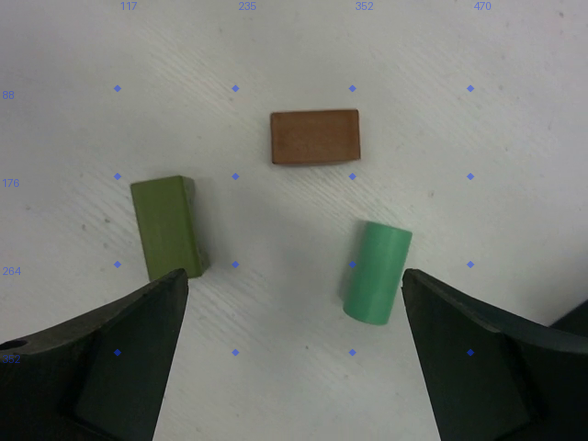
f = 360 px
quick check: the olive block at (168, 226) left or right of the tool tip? Confirmed: left.
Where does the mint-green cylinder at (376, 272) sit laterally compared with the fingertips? About 4.4 centimetres to the right, I think.
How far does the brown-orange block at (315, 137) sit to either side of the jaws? My estimate is 0.9 centimetres to the right.
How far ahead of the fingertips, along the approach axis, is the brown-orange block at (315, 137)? About 8.6 centimetres, forward only.
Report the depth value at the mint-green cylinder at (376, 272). 20.6 centimetres, roughly.
